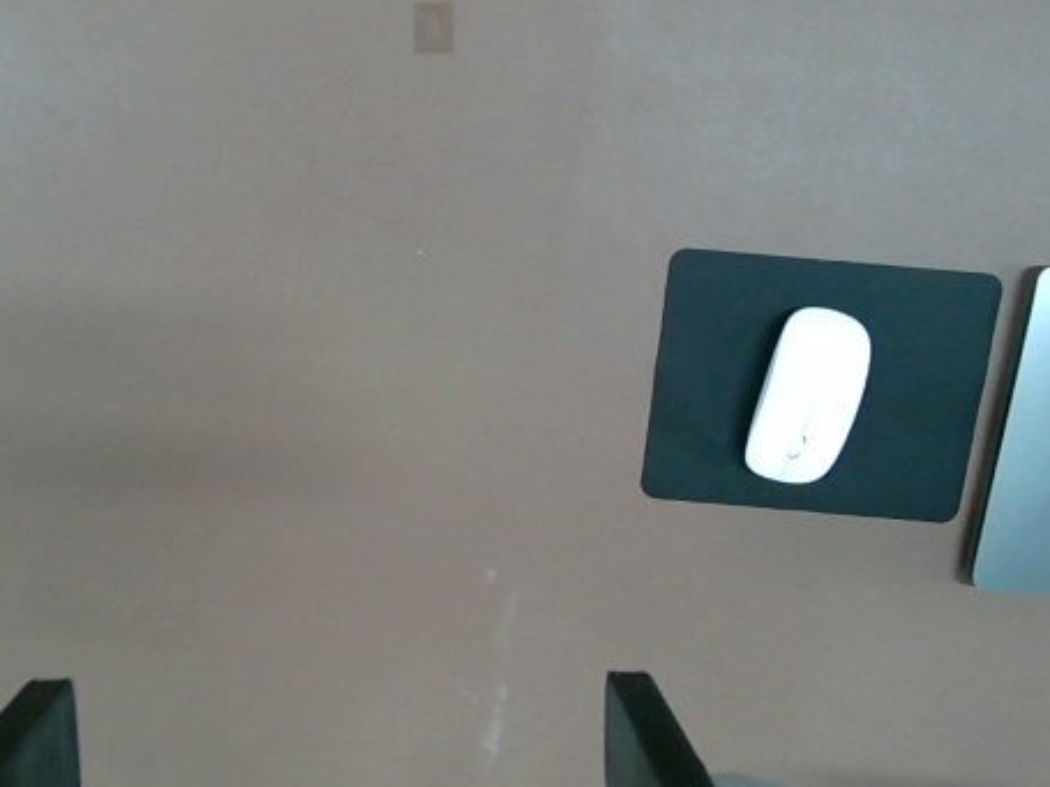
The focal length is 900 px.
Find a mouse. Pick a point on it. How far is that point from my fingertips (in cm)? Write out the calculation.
Where the fingertips would meet: pixel (345, 692), depth ≈ 16.4 cm
Mouse: pixel (808, 395), depth ≈ 54.3 cm
Ahead = object depth - fingertip depth = 54.3 - 16.4 = 37.9 cm
Right of the fingertips ≈ 25.8 cm
Down from the fingertips ≈ -3.7 cm
Straight-line distance = √(ahead² + right² + down²) = √(37.9² + 25.8² + (-3.7)²) = 46.0 cm
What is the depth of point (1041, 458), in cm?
56.0
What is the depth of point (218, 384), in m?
0.58
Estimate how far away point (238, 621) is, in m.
0.61
